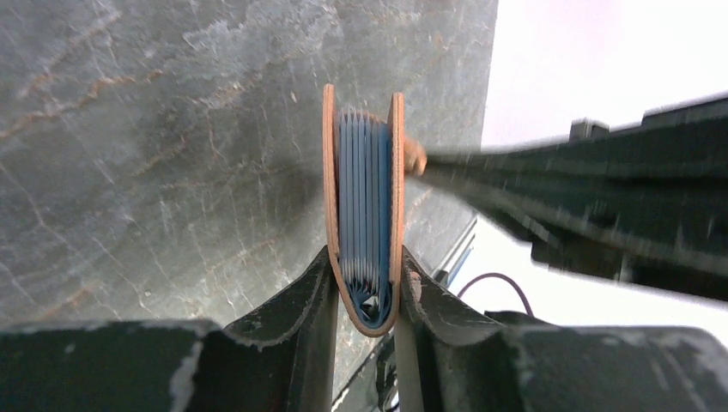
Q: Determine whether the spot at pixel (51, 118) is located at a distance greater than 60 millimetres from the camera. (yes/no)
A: Yes
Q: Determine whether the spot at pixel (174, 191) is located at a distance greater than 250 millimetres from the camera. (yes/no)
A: No
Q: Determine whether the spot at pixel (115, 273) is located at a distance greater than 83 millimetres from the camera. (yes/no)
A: Yes
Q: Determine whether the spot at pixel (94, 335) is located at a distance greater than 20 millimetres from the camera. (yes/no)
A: Yes
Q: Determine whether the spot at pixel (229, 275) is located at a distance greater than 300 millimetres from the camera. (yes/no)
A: No
